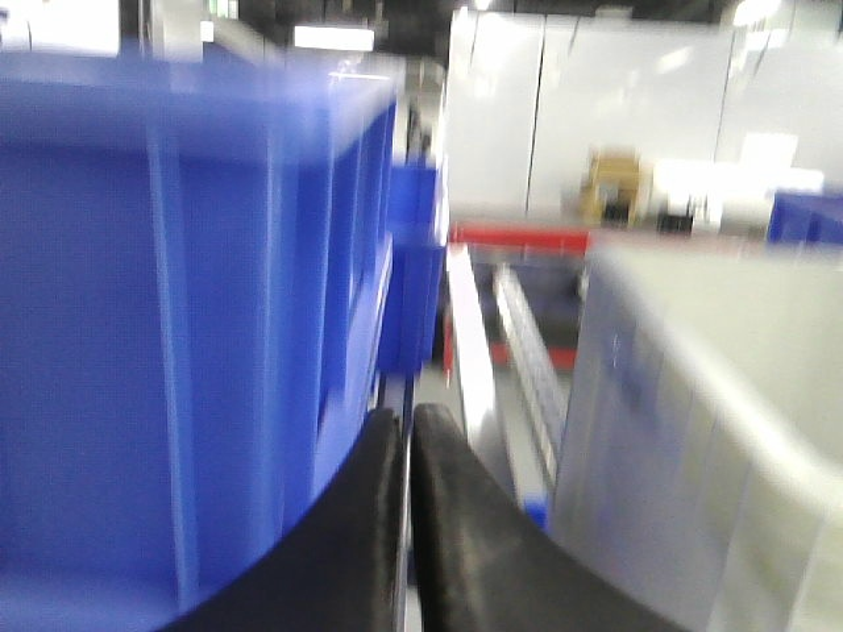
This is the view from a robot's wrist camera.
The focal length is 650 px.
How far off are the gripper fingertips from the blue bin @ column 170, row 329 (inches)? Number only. 3.7
